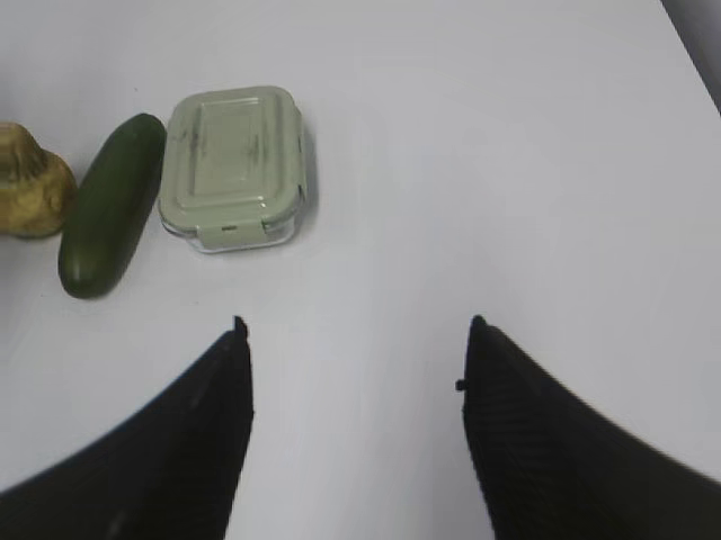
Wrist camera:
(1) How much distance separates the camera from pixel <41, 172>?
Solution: 43.4 cm
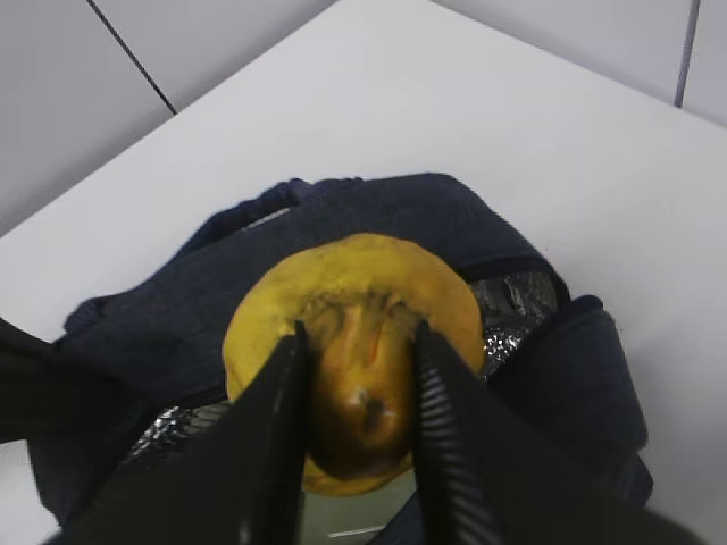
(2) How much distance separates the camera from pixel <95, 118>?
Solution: 65.7 cm
